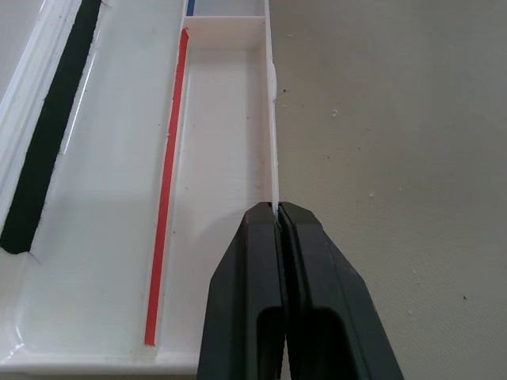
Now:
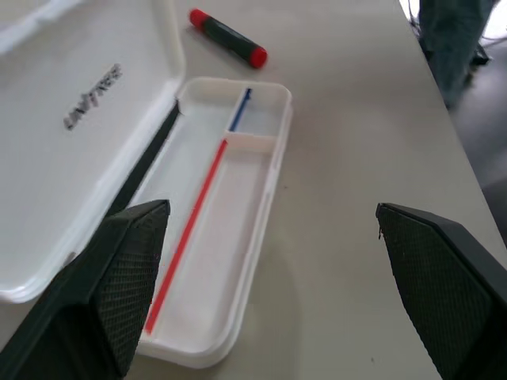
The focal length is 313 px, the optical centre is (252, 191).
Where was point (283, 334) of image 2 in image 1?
hidden
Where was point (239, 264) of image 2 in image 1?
hidden
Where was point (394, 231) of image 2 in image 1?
on the gripper
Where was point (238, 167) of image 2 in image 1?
[217, 72]
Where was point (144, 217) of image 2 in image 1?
on the gripper
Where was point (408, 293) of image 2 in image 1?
on the gripper
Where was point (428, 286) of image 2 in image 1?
on the gripper
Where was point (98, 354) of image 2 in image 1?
on the gripper
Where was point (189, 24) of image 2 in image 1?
out of view
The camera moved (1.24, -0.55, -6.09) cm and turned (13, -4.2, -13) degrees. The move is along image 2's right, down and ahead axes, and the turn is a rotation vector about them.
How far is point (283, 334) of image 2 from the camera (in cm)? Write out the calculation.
Same point in image 1: hidden, so can't triangulate
Depth by eye: about 13.9 cm
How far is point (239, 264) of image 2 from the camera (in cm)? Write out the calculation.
Same point in image 1: hidden, so can't triangulate
Depth by eye: about 16.0 cm
